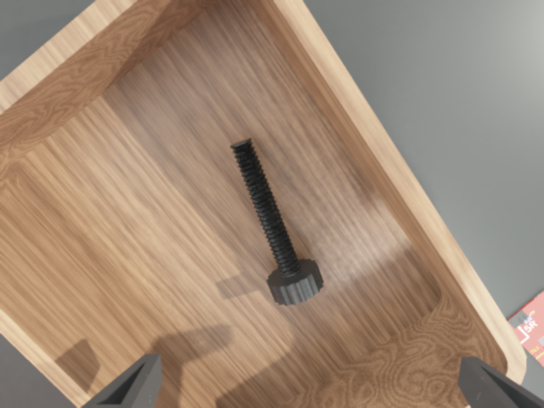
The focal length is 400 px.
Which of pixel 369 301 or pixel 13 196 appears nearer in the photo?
pixel 13 196

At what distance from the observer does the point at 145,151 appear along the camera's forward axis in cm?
14.0

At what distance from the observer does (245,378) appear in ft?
0.541

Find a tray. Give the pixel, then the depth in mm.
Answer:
(185, 235), 149 mm

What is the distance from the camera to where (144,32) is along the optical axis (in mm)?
109

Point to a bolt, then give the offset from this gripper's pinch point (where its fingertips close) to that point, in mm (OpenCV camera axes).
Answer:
(291, 273), offset (-4, -20, 32)

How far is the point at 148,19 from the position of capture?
103 millimetres

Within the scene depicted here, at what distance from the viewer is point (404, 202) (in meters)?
0.103

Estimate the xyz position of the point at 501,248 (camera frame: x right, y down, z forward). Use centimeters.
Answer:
(8.9, 1.7, 15.6)

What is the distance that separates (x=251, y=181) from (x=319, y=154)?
0.028 metres

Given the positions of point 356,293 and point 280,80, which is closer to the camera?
point 280,80

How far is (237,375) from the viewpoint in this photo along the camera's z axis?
164 millimetres

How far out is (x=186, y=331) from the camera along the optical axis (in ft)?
0.521

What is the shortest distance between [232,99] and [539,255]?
0.132 m

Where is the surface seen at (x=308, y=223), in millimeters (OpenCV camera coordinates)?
(14, 7, 148)

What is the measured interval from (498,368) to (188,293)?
10.6cm

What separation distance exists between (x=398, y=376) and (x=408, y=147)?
0.082 meters

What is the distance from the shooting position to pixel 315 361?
0.164 m
